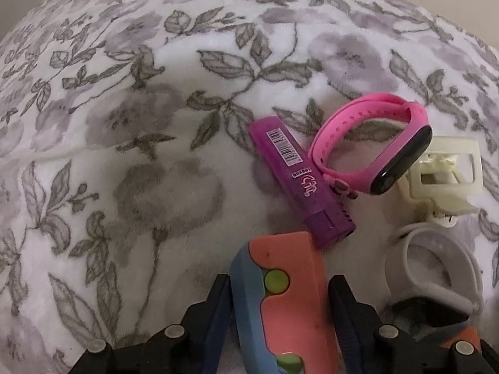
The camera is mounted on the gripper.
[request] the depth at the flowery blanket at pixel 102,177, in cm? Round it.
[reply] The camera is 14 centimetres from the flowery blanket at pixel 102,177.
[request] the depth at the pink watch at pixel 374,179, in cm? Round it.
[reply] The camera is 11 centimetres from the pink watch at pixel 374,179.
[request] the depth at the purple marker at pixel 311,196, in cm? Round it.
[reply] The camera is 12 centimetres from the purple marker at pixel 311,196.
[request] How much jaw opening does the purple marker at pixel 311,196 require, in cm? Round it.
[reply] Roughly 2 centimetres.
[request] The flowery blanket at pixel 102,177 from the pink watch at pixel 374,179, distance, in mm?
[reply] About 155 millimetres.
